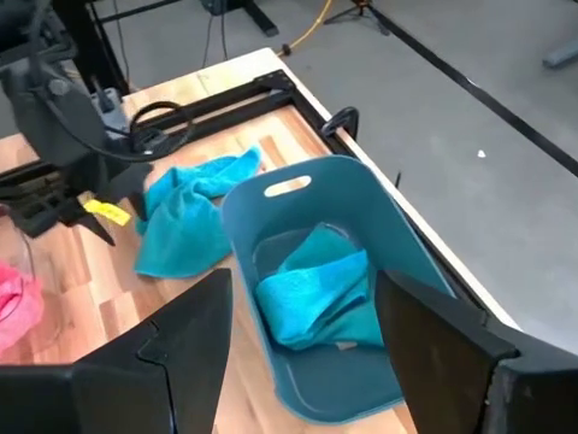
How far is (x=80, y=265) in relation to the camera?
0.537m

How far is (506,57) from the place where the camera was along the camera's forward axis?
219.7 centimetres

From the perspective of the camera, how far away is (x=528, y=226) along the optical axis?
1.559 meters

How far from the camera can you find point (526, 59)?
2176 mm

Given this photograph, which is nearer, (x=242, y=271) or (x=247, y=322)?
(x=242, y=271)

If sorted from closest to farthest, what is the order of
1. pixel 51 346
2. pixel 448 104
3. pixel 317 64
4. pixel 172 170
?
1. pixel 51 346
2. pixel 172 170
3. pixel 448 104
4. pixel 317 64

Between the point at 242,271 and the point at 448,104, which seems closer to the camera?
the point at 242,271

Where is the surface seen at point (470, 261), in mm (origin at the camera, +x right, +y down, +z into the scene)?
(670, 163, 1477)

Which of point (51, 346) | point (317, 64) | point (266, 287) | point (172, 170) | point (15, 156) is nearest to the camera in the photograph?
point (266, 287)

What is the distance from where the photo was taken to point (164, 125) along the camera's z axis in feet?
2.232

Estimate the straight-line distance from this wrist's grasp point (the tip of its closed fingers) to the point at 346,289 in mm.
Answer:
350

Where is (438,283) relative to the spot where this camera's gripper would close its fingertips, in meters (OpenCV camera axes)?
(0.141, 0.047, 0.280)

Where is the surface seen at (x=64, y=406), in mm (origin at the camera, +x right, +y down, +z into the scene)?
(-21, 17, 35)

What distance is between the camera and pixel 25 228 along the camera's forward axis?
37.0 cm

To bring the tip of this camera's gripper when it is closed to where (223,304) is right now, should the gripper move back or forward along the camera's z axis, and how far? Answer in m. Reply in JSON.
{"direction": "back", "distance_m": 0.021}

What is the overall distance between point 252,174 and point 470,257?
116.0 centimetres

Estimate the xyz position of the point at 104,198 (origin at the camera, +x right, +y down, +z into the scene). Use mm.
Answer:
(-196, -20, 405)

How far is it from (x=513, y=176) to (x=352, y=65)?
3.367ft

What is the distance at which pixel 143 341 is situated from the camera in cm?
6.4

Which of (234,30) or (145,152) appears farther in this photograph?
(234,30)

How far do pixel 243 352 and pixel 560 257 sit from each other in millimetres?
1459

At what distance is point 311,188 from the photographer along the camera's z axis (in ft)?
1.619

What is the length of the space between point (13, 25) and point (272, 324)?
0.365 metres

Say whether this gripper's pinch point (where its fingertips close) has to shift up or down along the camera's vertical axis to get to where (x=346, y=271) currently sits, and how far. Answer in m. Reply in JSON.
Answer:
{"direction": "down", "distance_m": 0.044}

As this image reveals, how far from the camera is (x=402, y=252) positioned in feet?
1.434

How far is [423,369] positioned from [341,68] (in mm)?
2289

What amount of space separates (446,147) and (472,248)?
53.4 cm
